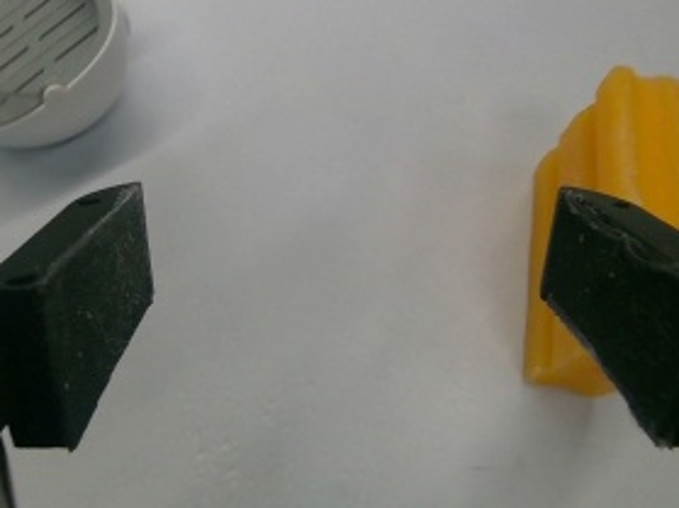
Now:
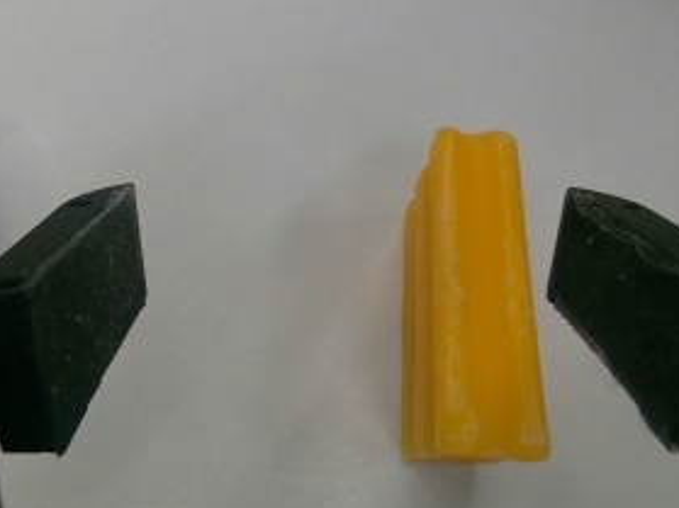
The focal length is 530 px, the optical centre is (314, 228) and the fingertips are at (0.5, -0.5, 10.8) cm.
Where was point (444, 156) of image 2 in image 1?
[616, 93]
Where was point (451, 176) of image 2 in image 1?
[625, 108]
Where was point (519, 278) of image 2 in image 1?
out of view
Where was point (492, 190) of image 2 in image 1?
[665, 127]
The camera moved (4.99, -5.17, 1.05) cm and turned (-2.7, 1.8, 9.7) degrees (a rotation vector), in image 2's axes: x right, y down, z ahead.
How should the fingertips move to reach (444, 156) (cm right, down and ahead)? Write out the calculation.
In image 1: (616, 93)
Lens distortion: small
Corrected for the turn = (616, 93) rotated by (2.7, -1.8, -9.7) degrees = (570, 21)
Shift in y = 21 - 156 = -135 px
Pixels from centre = 21 - 228 = -207 px
Depth = (focal length * move down - pixels from centre * move ahead) / shift = (530 * (-5.17) - (-207) * 1.05) / (-135) = (-2740.1 - (-217.35)) / (-135) = -2522.75 / (-135) = 18.7 cm
Right of the camera = (x - centre x) * depth / focal length = (444 - 314) * 18.7 / 530 = 4.6 cm
Down from the camera = (y - centre y) * depth / focal length = (156 - 228) * 18.7 / 530 = -2.5 cm
Offset = (right, down, depth) - fingertips = (4.6, -2.5, 18.7) - (0.5, -0.5, 10.8) = (4.1, -2.0, 7.9) cm
Would the fingertips close on that exact spot? no
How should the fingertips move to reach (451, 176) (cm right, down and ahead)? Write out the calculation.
In image 1: (625, 108)
Lens distortion: small
Corrected for the turn = (625, 108) rotated by (2.7, -1.8, -9.7) degrees = (581, 34)
Shift in y = 34 - 176 = -142 px
Pixels from centre = 34 - 228 = -194 px
Depth = (focal length * move down - pixels from centre * move ahead) / shift = (530 * (-5.17) - (-194) * 1.05) / (-142) = (-2740.1 - (-203.7)) / (-142) = -2536.4 / (-142) = 17.9 cm
Right of the camera = (x - centre x) * depth / focal length = (451 - 314) * 17.9 / 530 = 4.6 cm
Down from the camera = (y - centre y) * depth / focal length = (176 - 228) * 17.9 / 530 = -1.8 cm
Offset = (right, down, depth) - fingertips = (4.6, -1.8, 17.9) - (0.5, -0.5, 10.8) = (4.1, -1.3, 7.1) cm
Would the fingertips close on that exact spot? no
